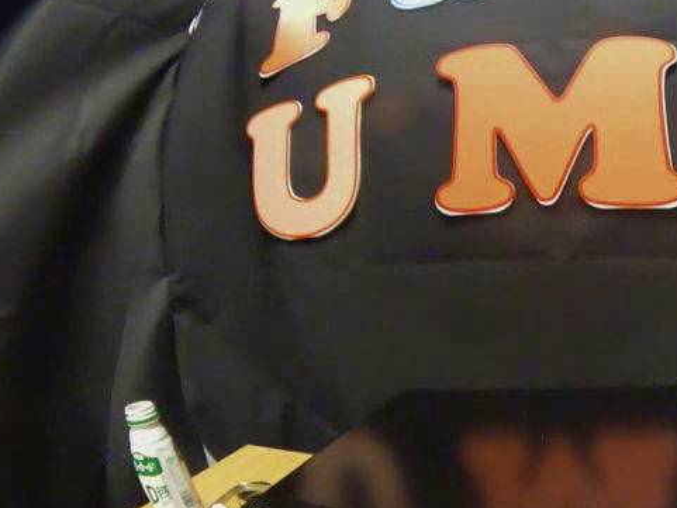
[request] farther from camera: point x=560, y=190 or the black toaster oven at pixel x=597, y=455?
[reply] point x=560, y=190
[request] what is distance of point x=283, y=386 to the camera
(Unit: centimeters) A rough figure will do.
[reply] about 78cm
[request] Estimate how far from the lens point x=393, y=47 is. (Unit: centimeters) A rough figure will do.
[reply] about 68cm
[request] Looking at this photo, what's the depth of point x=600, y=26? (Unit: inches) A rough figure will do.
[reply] about 20in
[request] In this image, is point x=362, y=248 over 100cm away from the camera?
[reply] no
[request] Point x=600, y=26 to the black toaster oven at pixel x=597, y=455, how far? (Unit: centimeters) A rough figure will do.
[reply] about 64cm
